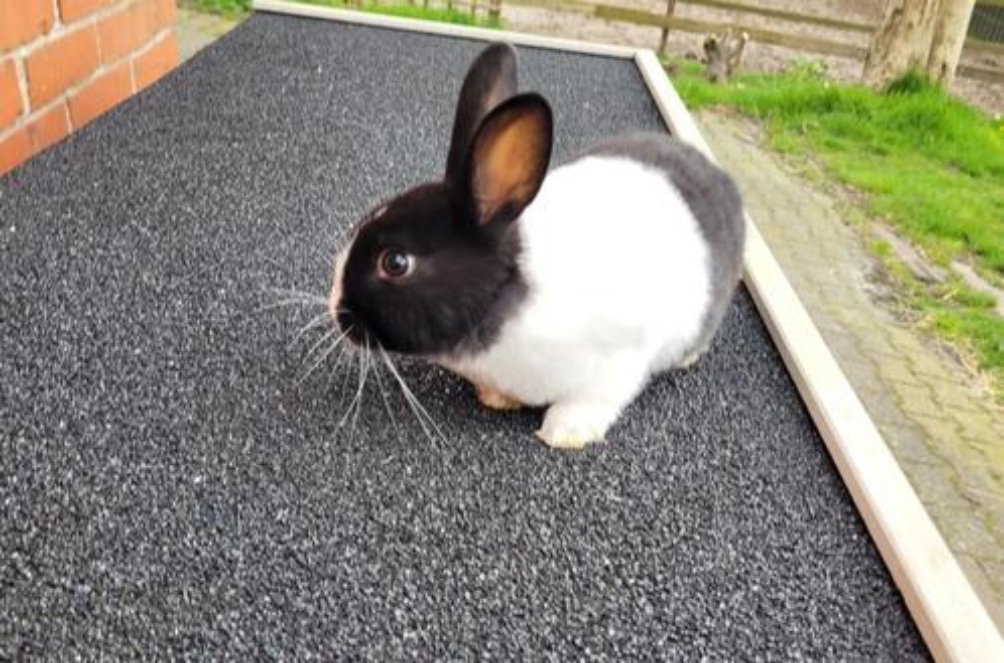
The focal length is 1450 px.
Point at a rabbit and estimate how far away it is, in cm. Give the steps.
Position in the image: (547, 260)
Edges: (337, 256), (740, 264)
Span in pixels = sqrt((740 - 337)**2 + (264 - 256)**2) = 403 px
Physical span ~ 24.0 cm
Depth = focal length * physical span / span in pixels = 1450 * 24.0 / 403 = 86.4 cm
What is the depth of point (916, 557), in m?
0.834
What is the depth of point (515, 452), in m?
0.884
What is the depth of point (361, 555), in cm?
78.7
